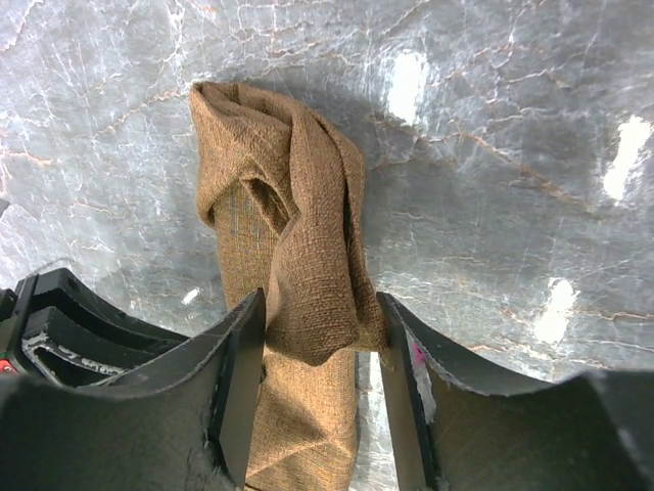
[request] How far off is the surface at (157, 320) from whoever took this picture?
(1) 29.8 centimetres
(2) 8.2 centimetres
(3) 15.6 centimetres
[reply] (1)
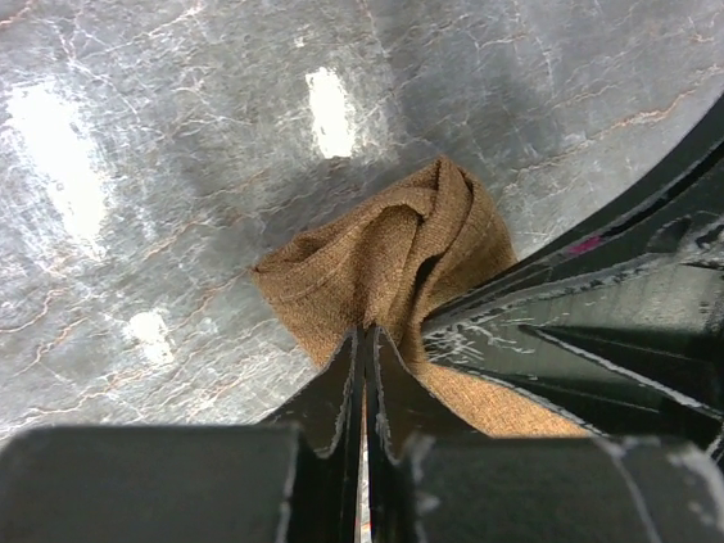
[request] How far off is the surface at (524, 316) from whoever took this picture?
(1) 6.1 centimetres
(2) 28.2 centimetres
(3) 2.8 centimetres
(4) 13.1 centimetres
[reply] (4)
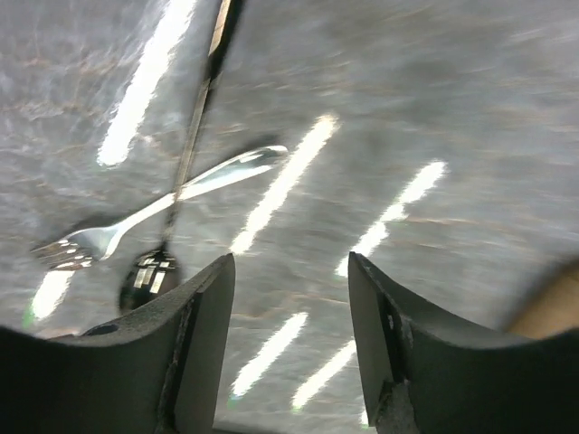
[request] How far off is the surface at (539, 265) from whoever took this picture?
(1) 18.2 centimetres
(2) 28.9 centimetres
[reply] (2)
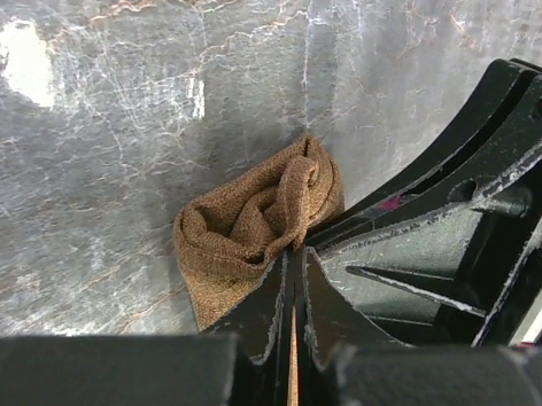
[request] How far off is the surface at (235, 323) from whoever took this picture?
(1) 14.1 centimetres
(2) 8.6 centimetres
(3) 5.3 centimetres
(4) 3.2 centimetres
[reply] (2)
